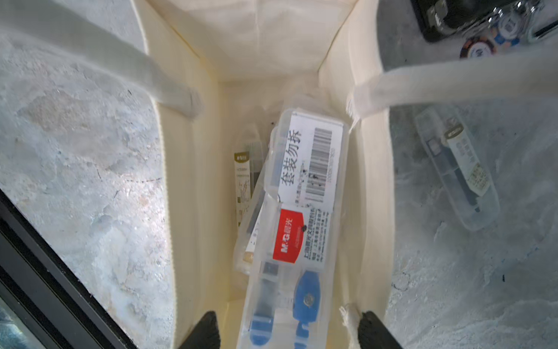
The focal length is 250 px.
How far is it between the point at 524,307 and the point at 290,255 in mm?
343

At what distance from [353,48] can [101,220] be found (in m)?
0.266

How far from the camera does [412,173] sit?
27.2 centimetres

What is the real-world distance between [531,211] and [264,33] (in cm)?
34.8

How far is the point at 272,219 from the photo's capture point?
131 mm

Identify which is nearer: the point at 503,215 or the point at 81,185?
the point at 81,185

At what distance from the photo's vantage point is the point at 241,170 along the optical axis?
230 millimetres

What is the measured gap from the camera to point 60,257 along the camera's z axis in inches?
9.83

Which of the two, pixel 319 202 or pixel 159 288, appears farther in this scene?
pixel 159 288

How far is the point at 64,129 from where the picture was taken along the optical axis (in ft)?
0.810

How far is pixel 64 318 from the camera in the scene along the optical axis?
24.8 cm

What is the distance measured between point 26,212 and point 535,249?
0.547 m

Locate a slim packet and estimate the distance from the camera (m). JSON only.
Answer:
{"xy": [247, 179], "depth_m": 0.229}

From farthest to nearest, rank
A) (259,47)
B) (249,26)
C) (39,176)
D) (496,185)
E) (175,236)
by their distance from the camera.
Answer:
(496,185), (39,176), (259,47), (249,26), (175,236)

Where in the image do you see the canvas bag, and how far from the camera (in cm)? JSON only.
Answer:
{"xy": [269, 12], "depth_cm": 13.7}

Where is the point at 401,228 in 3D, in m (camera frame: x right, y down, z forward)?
(0.134, 0.055, 0.272)

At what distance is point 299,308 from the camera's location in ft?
0.413

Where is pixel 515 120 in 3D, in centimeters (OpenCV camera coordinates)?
(26.6, -5.7, 28.1)

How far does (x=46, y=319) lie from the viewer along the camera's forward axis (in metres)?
0.247
